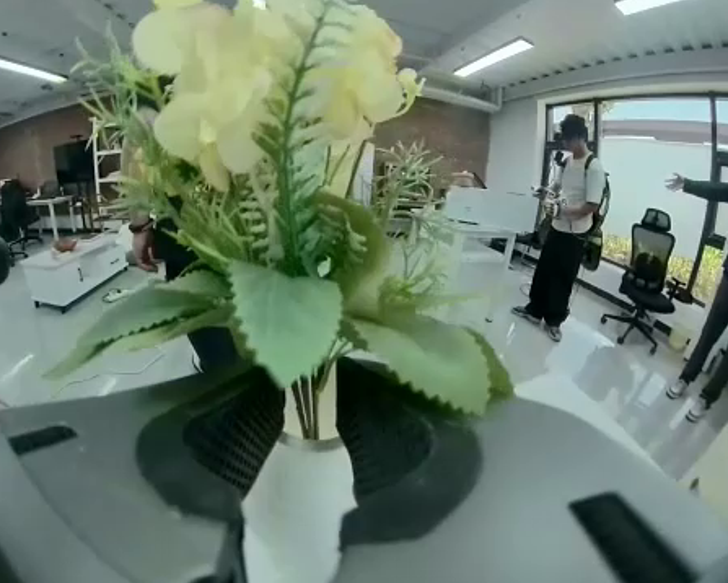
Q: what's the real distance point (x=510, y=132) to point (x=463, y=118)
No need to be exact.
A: 84 cm
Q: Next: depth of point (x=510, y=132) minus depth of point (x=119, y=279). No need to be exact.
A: 173 cm
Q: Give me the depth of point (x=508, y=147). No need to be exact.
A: 354 cm
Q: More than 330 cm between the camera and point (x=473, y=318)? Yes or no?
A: no
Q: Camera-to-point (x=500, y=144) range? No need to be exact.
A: 366 cm
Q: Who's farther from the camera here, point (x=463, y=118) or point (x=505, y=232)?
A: point (x=463, y=118)
